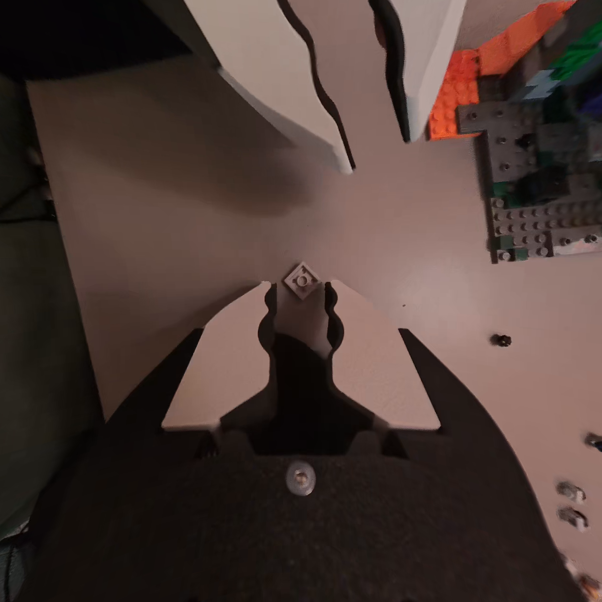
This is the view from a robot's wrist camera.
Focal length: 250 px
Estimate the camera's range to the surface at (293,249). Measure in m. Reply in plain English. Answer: From the lens, the surface at (293,249) is about 0.153 meters away.
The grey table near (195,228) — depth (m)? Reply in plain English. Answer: Seen from the camera, the grey table near (195,228) lies at a depth of 0.150 meters.
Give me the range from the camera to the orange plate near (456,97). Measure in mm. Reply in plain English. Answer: In camera coordinates, the orange plate near (456,97) has a depth of 154 millimeters.
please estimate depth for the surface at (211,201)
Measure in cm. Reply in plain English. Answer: The surface at (211,201) is at a depth of 15.1 centimeters.
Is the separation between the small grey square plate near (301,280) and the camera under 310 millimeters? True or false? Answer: True.
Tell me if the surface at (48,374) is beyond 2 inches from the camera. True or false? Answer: True.
